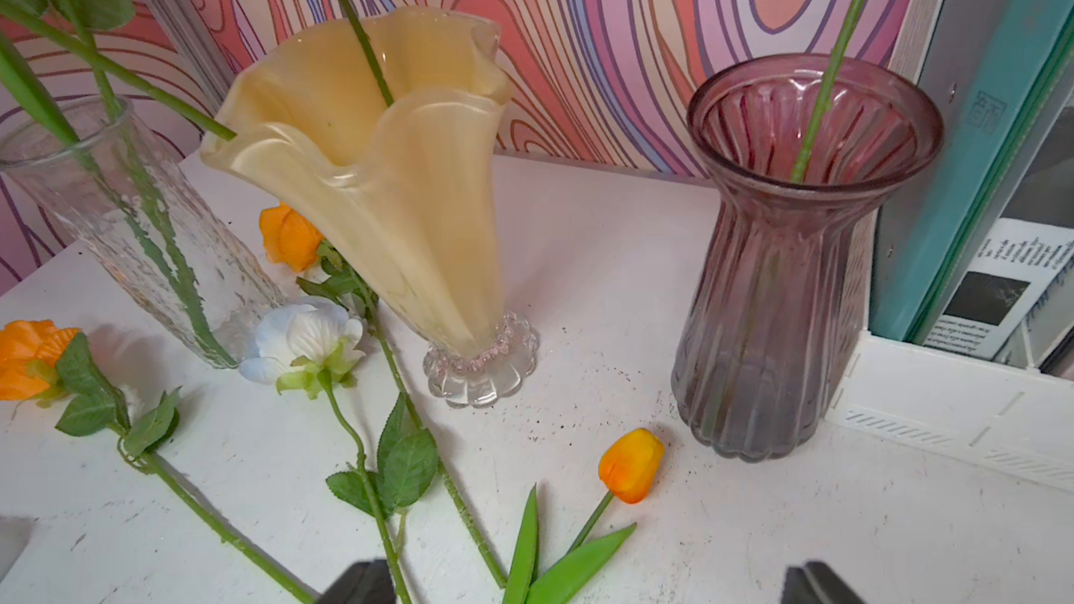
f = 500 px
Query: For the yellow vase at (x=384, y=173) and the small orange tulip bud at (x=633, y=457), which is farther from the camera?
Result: the small orange tulip bud
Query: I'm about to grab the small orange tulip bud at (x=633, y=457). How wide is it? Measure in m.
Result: ~0.034 metres
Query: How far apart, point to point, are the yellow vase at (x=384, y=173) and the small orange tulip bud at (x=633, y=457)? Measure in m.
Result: ~0.213 metres
